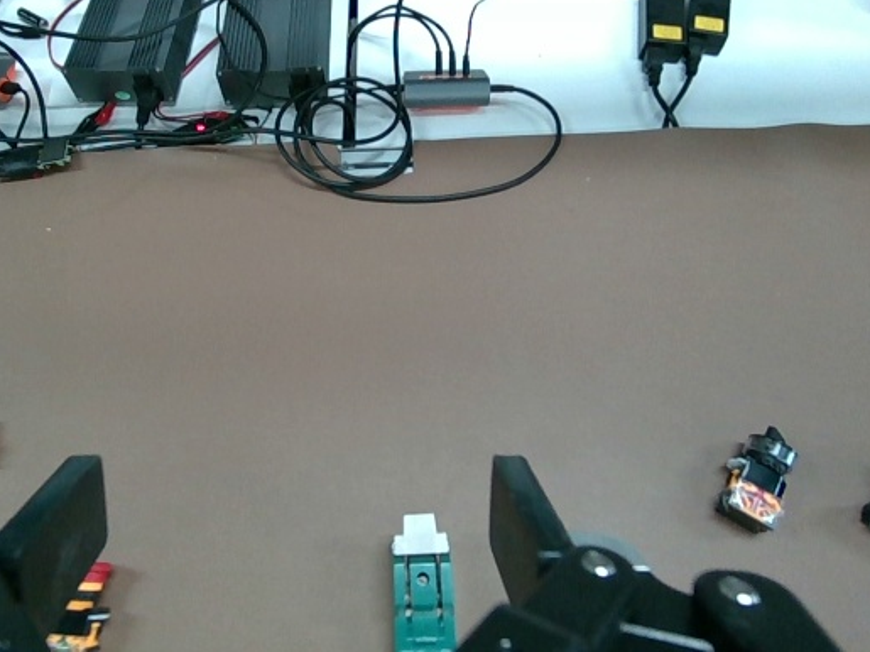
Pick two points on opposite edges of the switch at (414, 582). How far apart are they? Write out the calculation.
True size ≈ 4.2 cm
Endpoints: (393, 583), (454, 582)
Apparent size = sqrt((454 - 393)^2 + (583 - 582)^2) = 61 px
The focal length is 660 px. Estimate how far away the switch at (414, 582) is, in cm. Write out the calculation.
Depth = focal length * true size / apparent size = 660 * 4.2 / 61 = 45.4 cm
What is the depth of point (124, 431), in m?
0.570
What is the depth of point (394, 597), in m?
0.490
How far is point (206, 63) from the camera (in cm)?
79.4
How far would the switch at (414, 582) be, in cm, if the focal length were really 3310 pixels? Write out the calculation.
Depth = focal length * true size / apparent size = 3310 * 4.2 / 61 = 227.9 cm
